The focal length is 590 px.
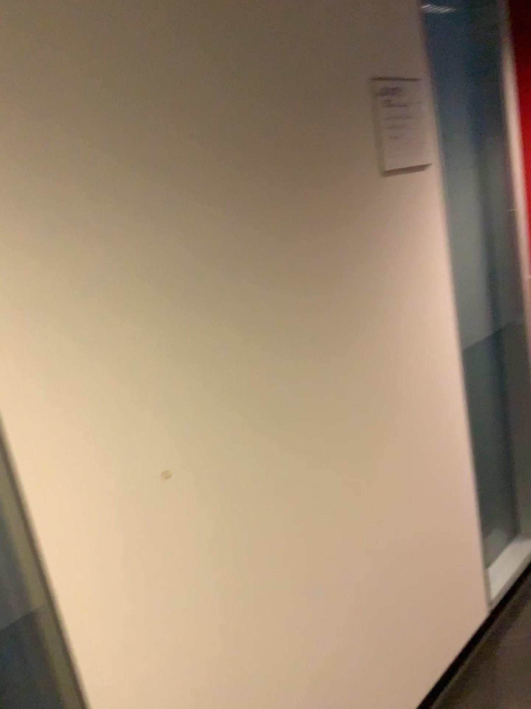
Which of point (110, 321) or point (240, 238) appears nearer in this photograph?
point (110, 321)

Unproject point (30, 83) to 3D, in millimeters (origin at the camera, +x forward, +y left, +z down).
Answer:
(832, 330, -372)

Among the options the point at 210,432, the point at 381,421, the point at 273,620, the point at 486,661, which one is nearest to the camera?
the point at 210,432

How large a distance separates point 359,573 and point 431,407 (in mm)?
475

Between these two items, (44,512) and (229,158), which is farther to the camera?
(229,158)

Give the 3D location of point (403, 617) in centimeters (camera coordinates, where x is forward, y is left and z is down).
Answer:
(154, -36, 71)

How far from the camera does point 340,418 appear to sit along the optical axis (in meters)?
1.32

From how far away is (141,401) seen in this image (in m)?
0.97

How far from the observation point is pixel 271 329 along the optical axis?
1164 millimetres

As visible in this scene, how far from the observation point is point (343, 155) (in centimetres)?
129

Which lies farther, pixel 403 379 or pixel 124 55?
pixel 403 379

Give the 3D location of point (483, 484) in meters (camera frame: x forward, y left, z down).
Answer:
(1.85, -0.69, 0.43)

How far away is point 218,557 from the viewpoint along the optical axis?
1092mm

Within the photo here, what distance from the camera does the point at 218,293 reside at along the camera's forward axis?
1071 millimetres

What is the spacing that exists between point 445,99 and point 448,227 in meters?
0.34

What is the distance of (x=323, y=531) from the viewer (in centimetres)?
129

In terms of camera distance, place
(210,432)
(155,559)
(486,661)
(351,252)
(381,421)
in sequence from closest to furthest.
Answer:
(155,559) → (210,432) → (351,252) → (381,421) → (486,661)

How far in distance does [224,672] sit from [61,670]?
407 millimetres

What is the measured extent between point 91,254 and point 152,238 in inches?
4.5

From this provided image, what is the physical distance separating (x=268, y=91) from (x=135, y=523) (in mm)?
825

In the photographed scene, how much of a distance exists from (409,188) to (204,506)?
925 mm

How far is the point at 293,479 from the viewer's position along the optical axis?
1222 millimetres

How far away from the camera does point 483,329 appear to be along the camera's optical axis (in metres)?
1.88
